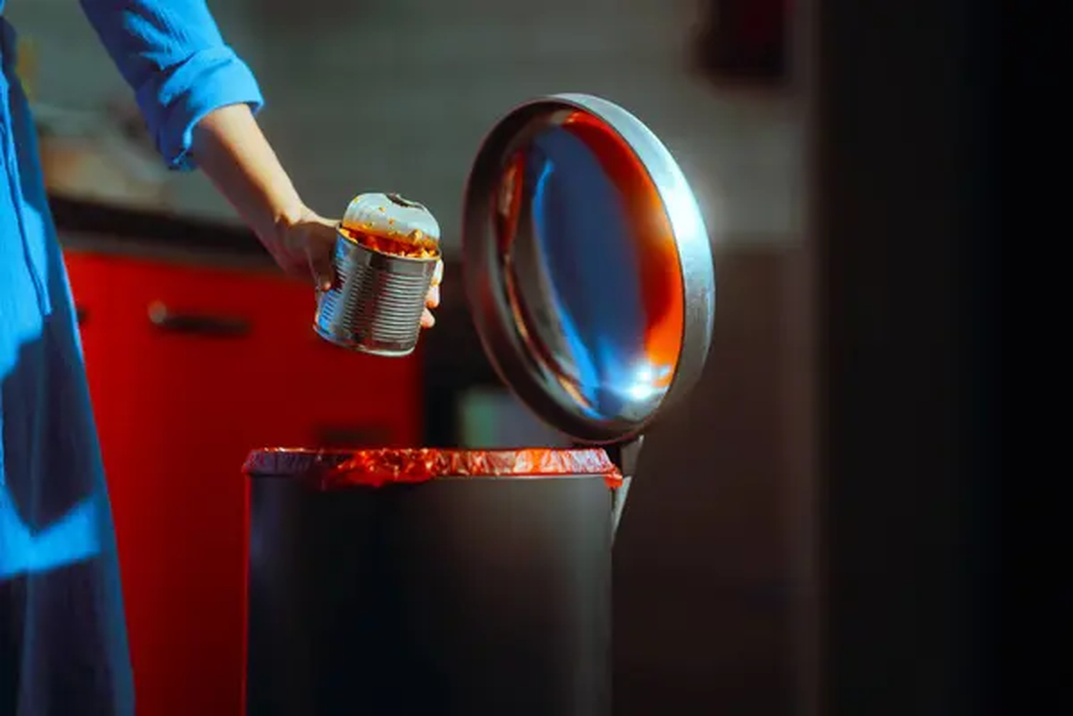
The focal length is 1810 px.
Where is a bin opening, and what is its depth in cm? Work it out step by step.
Pixel: (426, 466)
Endpoints: (244, 466), (616, 466)
Size in the image = 616 − 244 = 372 px
True size ≈ 27.3 cm
Depth = focal length × true size / size in the image = 1810 × 27.3 / 372 = 132.8 cm
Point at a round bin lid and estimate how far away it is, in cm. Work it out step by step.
Pixel: (587, 267)
Endpoints: (551, 99), (623, 439)
Size in the image = √((623 − 551)² + (439 − 99)²) = 348 px
True size ≈ 30.1 cm
Depth = focal length × true size / size in the image = 1810 × 30.1 / 348 = 156.6 cm
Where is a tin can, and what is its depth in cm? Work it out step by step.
Pixel: (380, 276)
Endpoints: (362, 351), (399, 197)
Size in the image = √((399 − 362)² + (351 − 197)²) = 158 px
True size ≈ 11.9 cm
Depth = focal length × true size / size in the image = 1810 × 11.9 / 158 = 136.3 cm
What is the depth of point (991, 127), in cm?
86.8
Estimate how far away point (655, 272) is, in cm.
148.3
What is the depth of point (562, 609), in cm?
134.5
